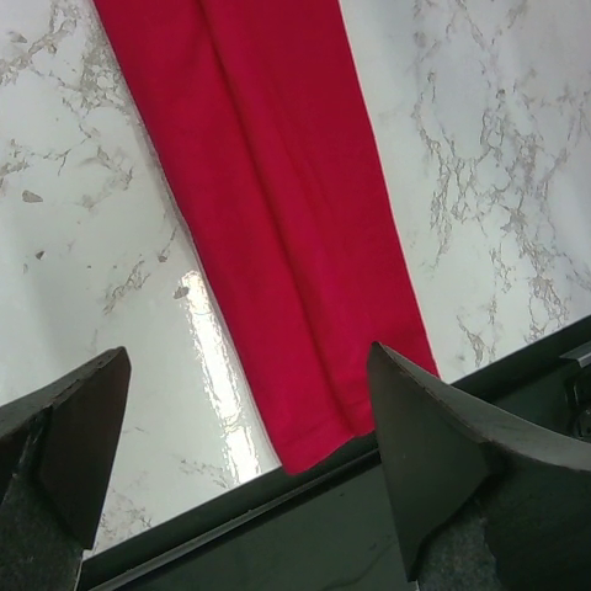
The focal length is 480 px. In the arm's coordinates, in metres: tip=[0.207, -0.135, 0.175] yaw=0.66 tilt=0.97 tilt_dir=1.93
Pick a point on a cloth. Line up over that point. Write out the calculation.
Cloth: pixel (245, 86)
Going straight down, the gripper lands at: (143, 335)
Gap right in the image ≈ 0.064 m
Gap up in the image ≈ 0.163 m
Image right, in the arm's axes = (cos(yaw), sin(yaw)) = (cos(0.66), sin(0.66)) = (0.790, 0.613)
Image up, in the arm's axes = (-sin(yaw), cos(yaw)) = (-0.613, 0.790)
Move = gap right · image right + gap up · image up = 0.064 · (0.790, 0.613) + 0.163 · (-0.613, 0.790) = (-0.049, 0.168) m
New position = tip + move = (0.207, -0.135) + (-0.049, 0.168) = (0.158, 0.033) m
Distance to move = √((-0.049)² + 0.168²) = 0.175 m
Lined up to begin with (within 0.02 m)? 0.175 ≥ 0.02, so no
